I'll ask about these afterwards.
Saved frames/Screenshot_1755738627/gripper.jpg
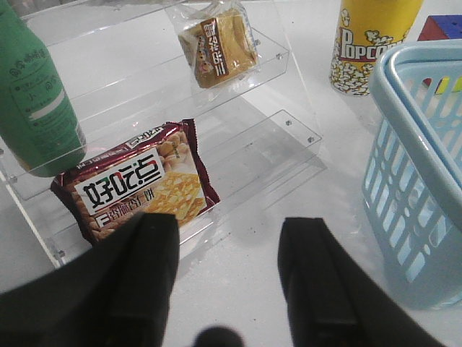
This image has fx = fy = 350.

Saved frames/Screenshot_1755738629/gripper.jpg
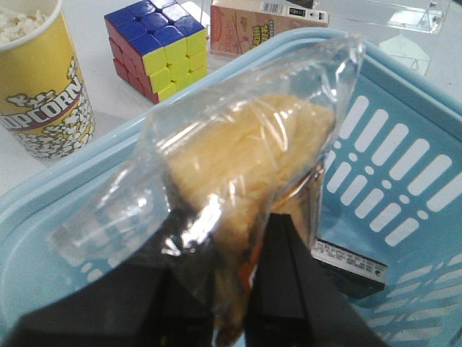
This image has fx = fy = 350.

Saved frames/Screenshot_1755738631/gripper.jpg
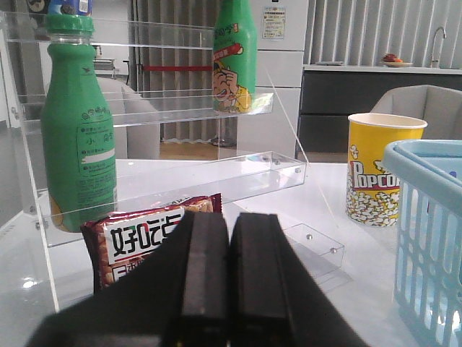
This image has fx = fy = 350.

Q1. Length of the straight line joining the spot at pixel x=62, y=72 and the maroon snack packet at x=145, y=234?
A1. 0.166 meters

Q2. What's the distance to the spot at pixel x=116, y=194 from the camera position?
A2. 0.377 meters

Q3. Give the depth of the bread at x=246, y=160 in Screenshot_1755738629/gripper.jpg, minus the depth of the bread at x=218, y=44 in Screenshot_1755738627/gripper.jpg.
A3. -0.275 meters

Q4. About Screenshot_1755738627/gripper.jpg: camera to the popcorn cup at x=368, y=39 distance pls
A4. 0.510 meters

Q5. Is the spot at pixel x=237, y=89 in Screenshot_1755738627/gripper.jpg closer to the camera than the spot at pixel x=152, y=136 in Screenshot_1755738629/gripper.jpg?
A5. no

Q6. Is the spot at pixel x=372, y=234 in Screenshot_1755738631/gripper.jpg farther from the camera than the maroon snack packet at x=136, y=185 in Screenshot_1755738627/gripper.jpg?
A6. yes

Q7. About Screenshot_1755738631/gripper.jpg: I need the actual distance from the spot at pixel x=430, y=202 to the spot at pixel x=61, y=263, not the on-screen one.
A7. 0.452 meters

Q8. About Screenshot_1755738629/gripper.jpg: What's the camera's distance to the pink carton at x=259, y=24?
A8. 0.470 meters

